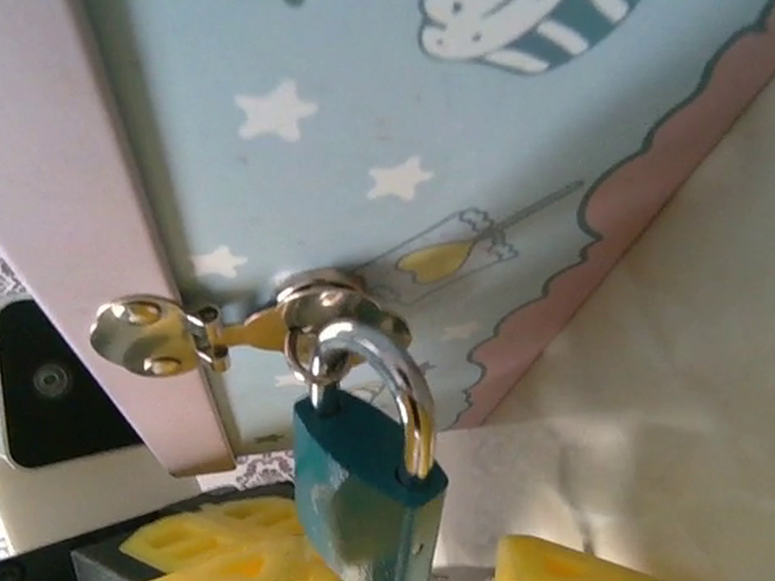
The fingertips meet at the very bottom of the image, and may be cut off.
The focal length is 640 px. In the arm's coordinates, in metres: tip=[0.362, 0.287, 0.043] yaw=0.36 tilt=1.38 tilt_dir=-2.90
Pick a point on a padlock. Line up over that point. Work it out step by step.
Padlock: pixel (366, 505)
Where the gripper would land: (610, 537)
Gap right in the picture ~ 0.005 m, ignoring height (the point only appears left of the landing spot because of the viewpoint)
Gap up in the picture ~ 0.014 m
Picture right, in the arm's axes = (cos(yaw), sin(yaw)) = (cos(0.36), sin(0.36)) = (0.936, 0.352)
Picture up, in the arm's axes = (-sin(yaw), cos(yaw)) = (-0.352, 0.936)
Move = gap right * picture right + gap up * picture up = 0.005 * (0.936, 0.352) + 0.014 * (-0.352, 0.936) = (0.000, 0.015) m
Target = tip + move = (0.362, 0.287) + (0.000, 0.015) = (0.362, 0.302) m
Length of the move = sqrt(0.000**2 + 0.015**2) = 0.015 m
Already lined up (within 0.02 m)? 0.015 < 0.02, so yes
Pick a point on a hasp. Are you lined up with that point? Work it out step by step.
Hasp: pixel (151, 335)
Where the gripper would land: (610, 537)
Gap right in the picture ~ -0.001 m
Gap up in the picture ~ 0.038 m
Picture right, in the arm's axes = (cos(yaw), sin(yaw)) = (cos(0.36), sin(0.36)) = (0.936, 0.352)
Picture up, in the arm's axes = (-sin(yaw), cos(yaw)) = (-0.352, 0.936)
Move = gap right * picture right + gap up * picture up = -0.001 * (0.936, 0.352) + 0.038 * (-0.352, 0.936) = (-0.014, 0.035) m
Target = tip + move = (0.362, 0.287) + (-0.014, 0.035) = (0.348, 0.322) m
Length of the move = sqrt((-0.014)**2 + 0.035**2) = 0.038 m
Lined up (within 0.02 m)? 0.038 >= 0.02, so no
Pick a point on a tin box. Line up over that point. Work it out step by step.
Tin box: pixel (531, 141)
Where the gripper would land: (610, 537)
Gap right in the picture ~ 0.015 m, ignoring height (the point only appears left of the landing spot because of the viewpoint)
Gap up in the picture ~ 0.060 m
Picture right, in the arm's axes = (cos(yaw), sin(yaw)) = (cos(0.36), sin(0.36)) = (0.936, 0.352)
Picture up, in the arm's axes = (-sin(yaw), cos(yaw)) = (-0.352, 0.936)
Move = gap right * picture right + gap up * picture up = 0.015 * (0.936, 0.352) + 0.060 * (-0.352, 0.936) = (-0.007, 0.061) m
Target = tip + move = (0.362, 0.287) + (-0.007, 0.061) = (0.355, 0.348) m
Length of the move = sqrt((-0.007)**2 + 0.061**2) = 0.061 m
Already lined up (within 0.02 m)? 0.061 >= 0.02, so no
